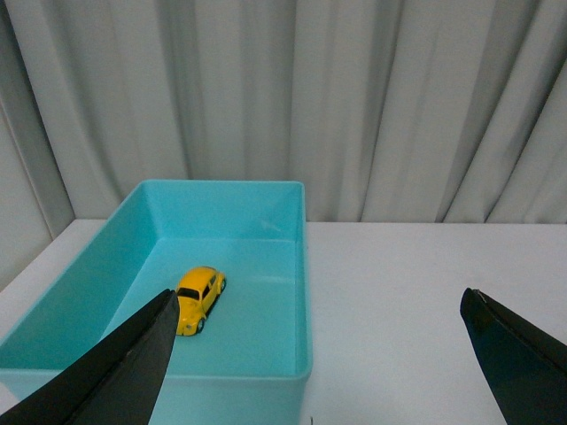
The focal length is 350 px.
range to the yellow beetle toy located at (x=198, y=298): 39.9 cm.
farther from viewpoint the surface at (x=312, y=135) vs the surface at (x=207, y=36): The surface at (x=312, y=135).
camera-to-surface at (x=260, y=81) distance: 48.8 cm.
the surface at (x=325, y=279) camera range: 48.7 cm.
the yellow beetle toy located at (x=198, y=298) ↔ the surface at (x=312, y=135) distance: 28.4 cm.
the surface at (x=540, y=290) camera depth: 48.1 cm.
